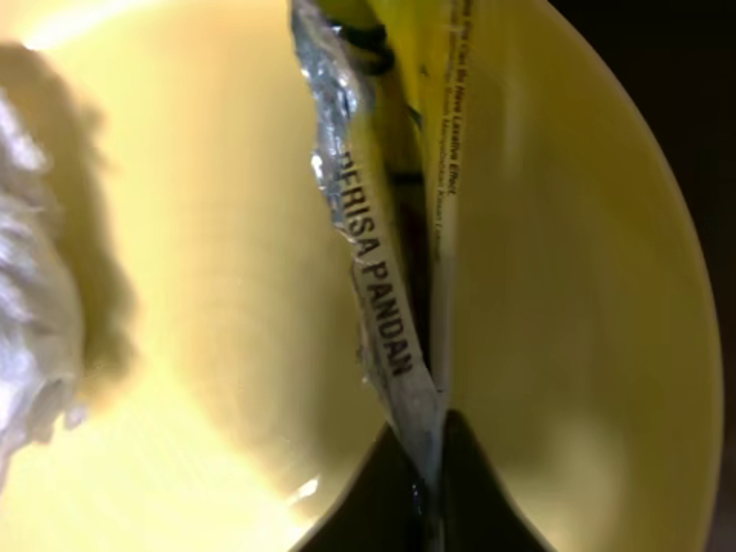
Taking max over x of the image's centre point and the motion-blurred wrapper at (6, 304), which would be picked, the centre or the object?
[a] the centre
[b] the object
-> a
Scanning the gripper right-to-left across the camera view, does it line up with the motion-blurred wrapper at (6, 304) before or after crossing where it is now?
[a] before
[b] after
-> b
